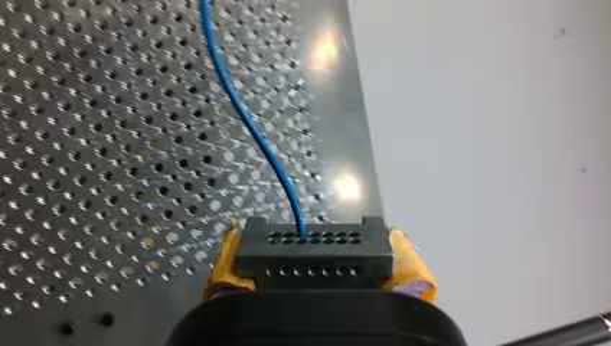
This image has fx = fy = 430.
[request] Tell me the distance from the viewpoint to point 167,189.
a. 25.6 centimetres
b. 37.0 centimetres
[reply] b.
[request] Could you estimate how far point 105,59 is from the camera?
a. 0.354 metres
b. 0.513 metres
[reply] a.
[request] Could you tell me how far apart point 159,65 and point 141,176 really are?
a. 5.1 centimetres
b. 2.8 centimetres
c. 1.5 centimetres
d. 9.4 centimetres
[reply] d.
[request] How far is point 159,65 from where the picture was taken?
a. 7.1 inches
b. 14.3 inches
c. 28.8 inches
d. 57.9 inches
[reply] b.
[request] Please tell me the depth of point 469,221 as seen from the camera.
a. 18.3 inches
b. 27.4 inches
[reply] a.
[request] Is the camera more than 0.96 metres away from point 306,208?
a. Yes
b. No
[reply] b.
